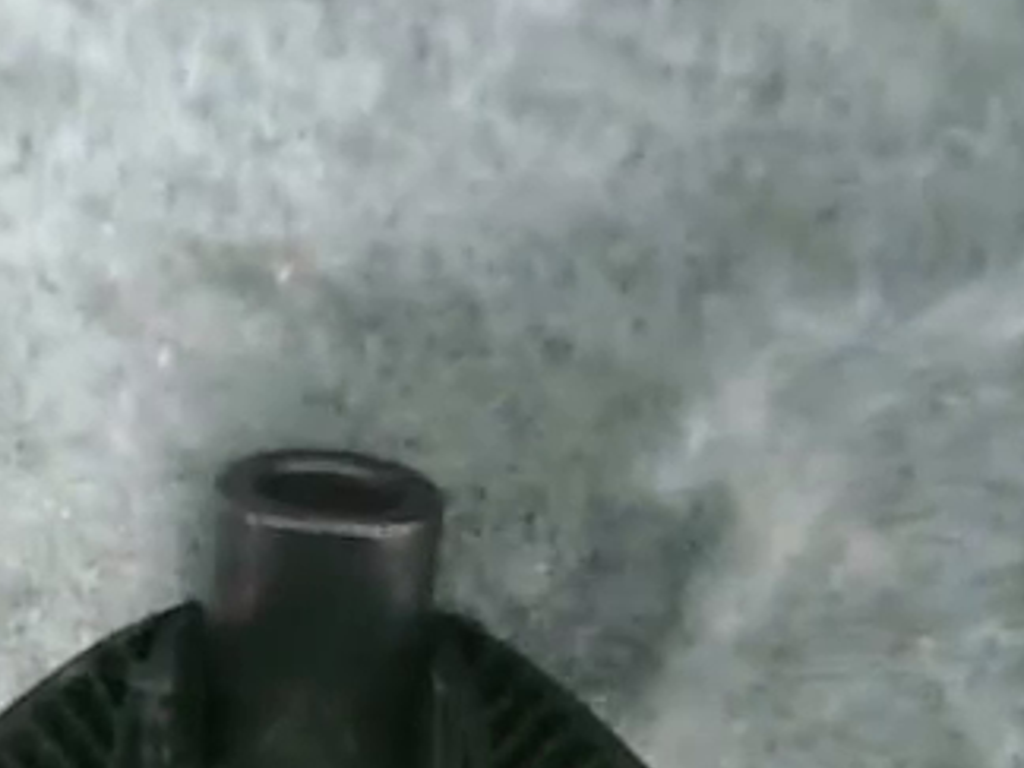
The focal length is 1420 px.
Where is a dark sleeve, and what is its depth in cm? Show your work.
Pixel: (320, 583)
Edges: (208, 676), (413, 697)
Size in pixels = sqrt((413 - 208)**2 + (697 - 676)**2) = 206 px
Actual size ~ 1.6 cm
Depth = focal length * actual size / size in pixels = 1420 * 1.6 / 206 = 11.0 cm
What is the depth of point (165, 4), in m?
0.11
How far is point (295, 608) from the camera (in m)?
0.11
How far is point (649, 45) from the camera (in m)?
0.11
